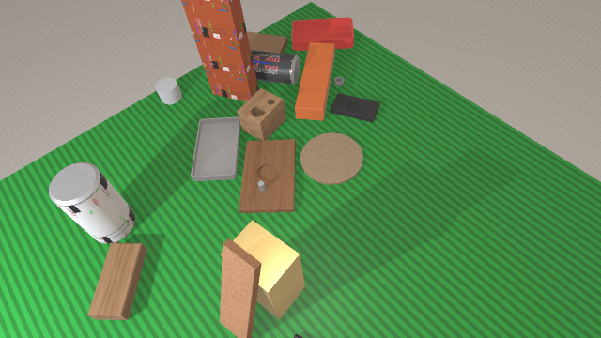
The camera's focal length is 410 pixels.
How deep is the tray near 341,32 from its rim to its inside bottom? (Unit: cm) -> roughly 1.9 centimetres
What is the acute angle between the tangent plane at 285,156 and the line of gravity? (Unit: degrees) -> roughly 90 degrees
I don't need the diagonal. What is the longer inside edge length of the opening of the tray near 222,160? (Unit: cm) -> roughly 11.9 centimetres
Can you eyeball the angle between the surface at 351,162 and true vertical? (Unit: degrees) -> roughly 90 degrees
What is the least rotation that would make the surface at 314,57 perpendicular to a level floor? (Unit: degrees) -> roughly 90 degrees
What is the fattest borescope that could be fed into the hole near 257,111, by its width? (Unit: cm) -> roughly 2.4 centimetres
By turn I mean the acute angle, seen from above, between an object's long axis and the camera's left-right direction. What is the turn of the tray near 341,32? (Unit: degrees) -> roughly 1 degree
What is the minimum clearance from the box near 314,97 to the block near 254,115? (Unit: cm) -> roughly 1.7 centimetres
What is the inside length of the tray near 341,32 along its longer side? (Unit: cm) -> roughly 11.8 centimetres
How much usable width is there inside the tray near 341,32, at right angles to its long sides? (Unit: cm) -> roughly 6.5 centimetres
